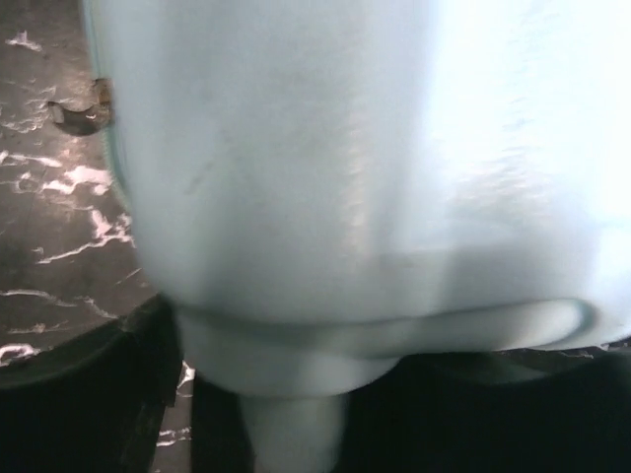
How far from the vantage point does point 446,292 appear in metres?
0.08

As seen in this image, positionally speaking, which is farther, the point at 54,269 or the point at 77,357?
the point at 54,269

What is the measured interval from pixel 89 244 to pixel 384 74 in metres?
0.27

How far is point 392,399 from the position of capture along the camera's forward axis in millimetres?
81

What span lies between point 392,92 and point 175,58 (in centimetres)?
3.7

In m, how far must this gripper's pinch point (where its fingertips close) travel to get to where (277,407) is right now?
0.06

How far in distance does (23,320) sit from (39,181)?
0.10 meters

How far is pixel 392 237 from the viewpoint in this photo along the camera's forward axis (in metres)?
0.07

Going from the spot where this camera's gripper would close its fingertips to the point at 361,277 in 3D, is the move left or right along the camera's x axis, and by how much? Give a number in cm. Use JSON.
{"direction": "right", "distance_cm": 2.4}

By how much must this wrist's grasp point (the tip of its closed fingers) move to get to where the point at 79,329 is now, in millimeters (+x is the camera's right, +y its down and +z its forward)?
(-151, 47, 143)

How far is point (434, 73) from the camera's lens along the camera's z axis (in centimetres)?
6.9

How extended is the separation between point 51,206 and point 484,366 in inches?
10.97

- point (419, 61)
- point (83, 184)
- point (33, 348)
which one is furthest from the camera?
point (33, 348)

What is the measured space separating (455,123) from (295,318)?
1.73 inches

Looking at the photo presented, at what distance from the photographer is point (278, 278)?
7.8cm

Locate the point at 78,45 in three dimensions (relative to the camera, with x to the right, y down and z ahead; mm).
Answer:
(-141, -113, 246)

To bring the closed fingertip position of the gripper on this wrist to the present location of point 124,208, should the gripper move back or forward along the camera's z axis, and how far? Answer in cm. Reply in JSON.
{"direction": "forward", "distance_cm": 12.8}

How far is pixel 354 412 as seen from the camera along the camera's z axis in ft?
0.32

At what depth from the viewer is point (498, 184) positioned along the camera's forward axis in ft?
0.25

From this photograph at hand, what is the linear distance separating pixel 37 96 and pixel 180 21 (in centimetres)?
23.5

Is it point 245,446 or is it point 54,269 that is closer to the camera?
point 245,446

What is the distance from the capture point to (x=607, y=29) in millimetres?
71

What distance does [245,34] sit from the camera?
68 mm

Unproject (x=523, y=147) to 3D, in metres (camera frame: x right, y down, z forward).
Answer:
(0.035, -0.015, 0.074)

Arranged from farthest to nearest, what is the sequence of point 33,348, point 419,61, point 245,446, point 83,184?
point 33,348 → point 83,184 → point 245,446 → point 419,61

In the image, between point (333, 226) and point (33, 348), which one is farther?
point (33, 348)

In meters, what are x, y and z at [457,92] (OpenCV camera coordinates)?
(0.023, -0.023, 0.071)
